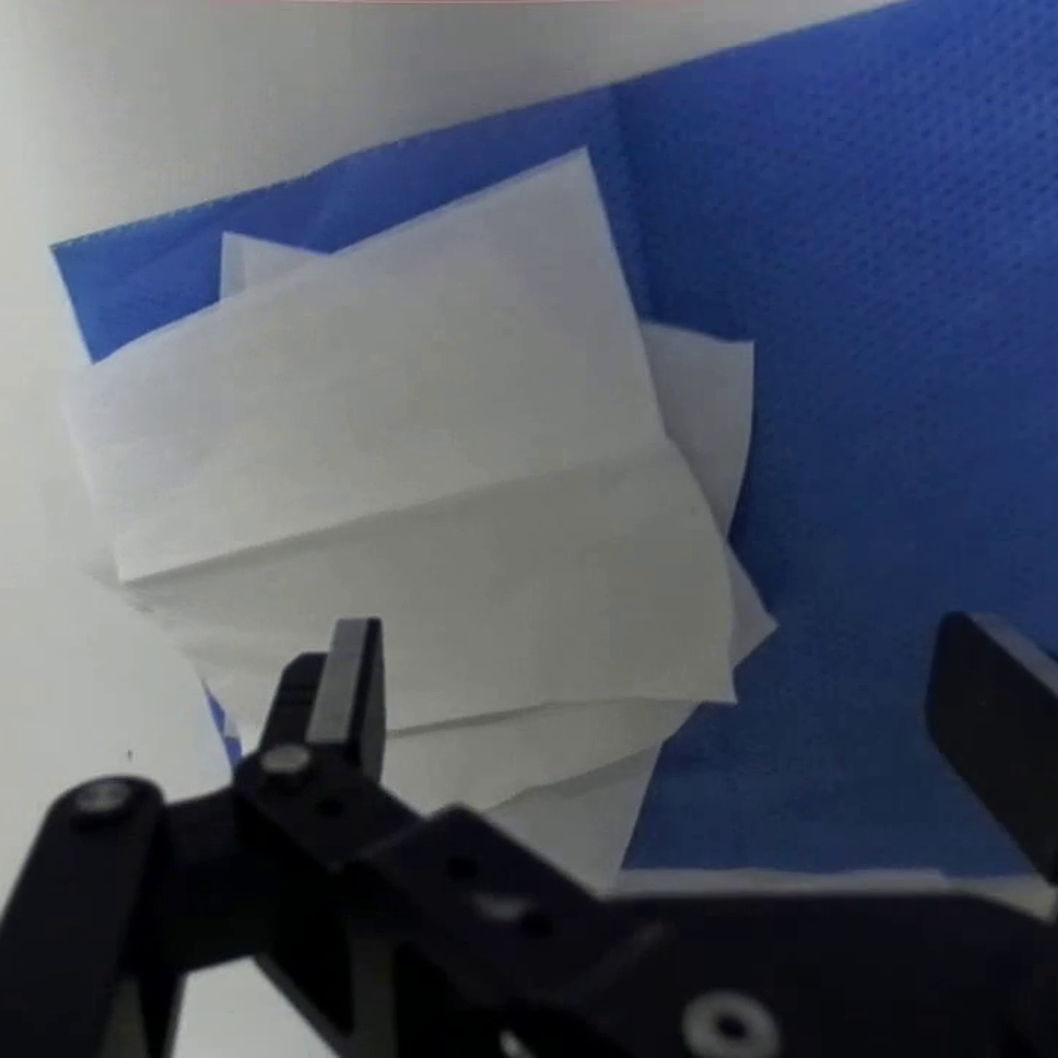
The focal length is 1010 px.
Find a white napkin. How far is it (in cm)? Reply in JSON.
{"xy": [373, 445], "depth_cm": 29.0}
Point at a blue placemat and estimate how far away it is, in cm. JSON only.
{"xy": [1033, 210], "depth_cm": 24.4}
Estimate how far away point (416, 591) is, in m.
0.316
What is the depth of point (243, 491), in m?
0.312
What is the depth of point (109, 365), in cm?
32.7
